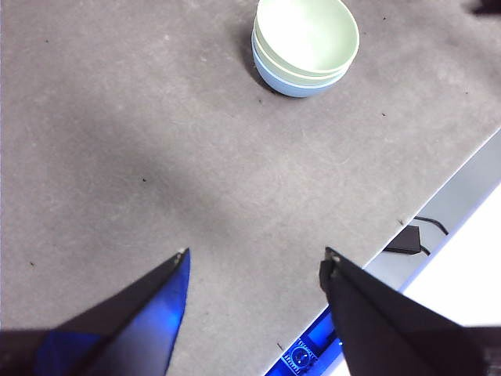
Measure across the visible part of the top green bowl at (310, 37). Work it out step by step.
Actual size ≈ 13.7 cm
Opposite edges: (258, 37), (358, 37)
Apparent size = 358 − 258 = 100 px
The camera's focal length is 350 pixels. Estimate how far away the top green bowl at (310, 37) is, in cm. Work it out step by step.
Distance = focal length × actual size ÷ apparent size = 350 × 13.7 ÷ 100 = 48.0 cm
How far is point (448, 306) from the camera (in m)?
0.435
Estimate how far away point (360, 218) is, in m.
0.462
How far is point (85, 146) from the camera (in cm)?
43.7
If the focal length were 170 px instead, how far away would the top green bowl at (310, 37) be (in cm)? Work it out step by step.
Distance = focal length × actual size ÷ apparent size = 170 × 13.7 ÷ 100 = 23.3 cm
